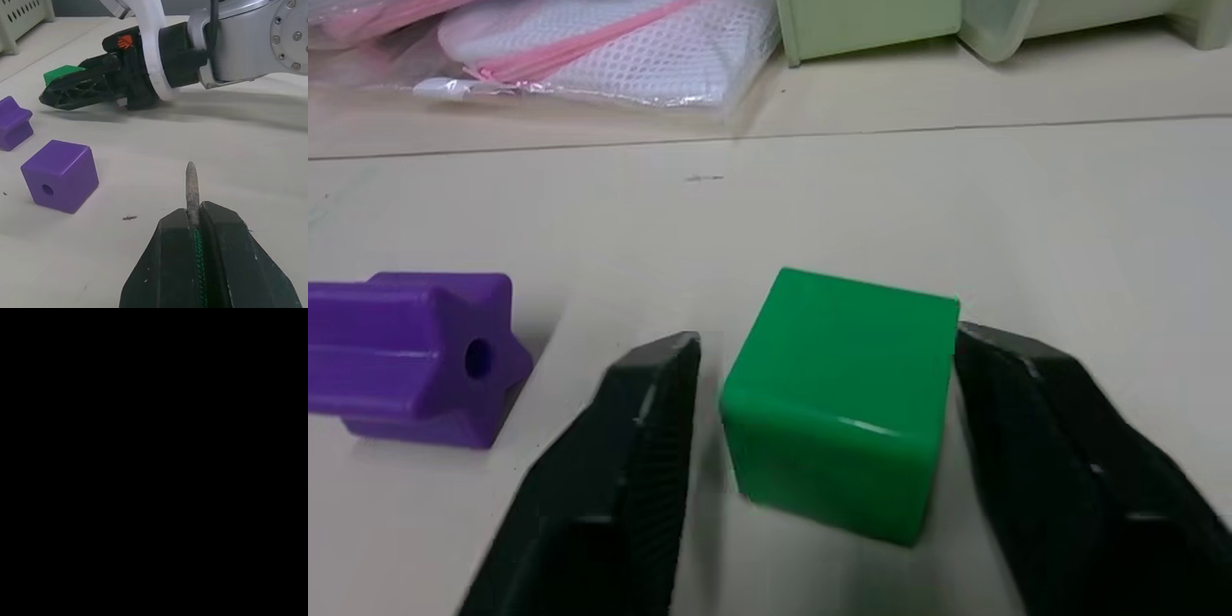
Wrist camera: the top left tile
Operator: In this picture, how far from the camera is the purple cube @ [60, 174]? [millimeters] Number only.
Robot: 171
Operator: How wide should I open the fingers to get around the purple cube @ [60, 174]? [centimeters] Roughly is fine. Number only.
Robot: 4
